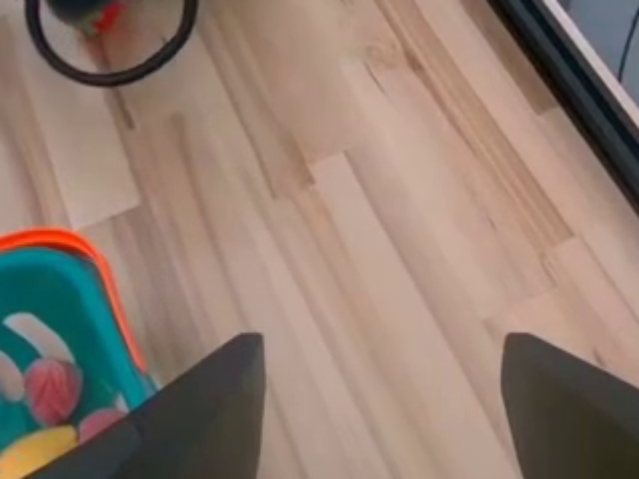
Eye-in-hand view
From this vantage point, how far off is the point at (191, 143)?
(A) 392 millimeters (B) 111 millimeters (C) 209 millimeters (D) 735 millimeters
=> (A)
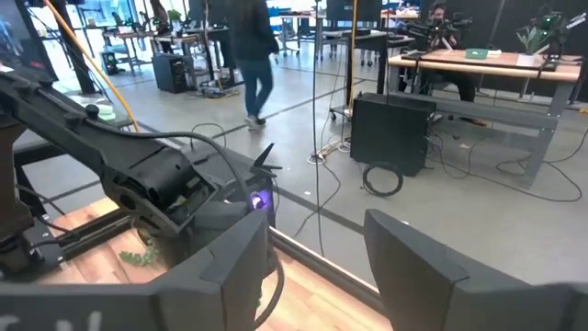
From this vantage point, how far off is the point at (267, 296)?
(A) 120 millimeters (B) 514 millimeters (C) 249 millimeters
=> (B)
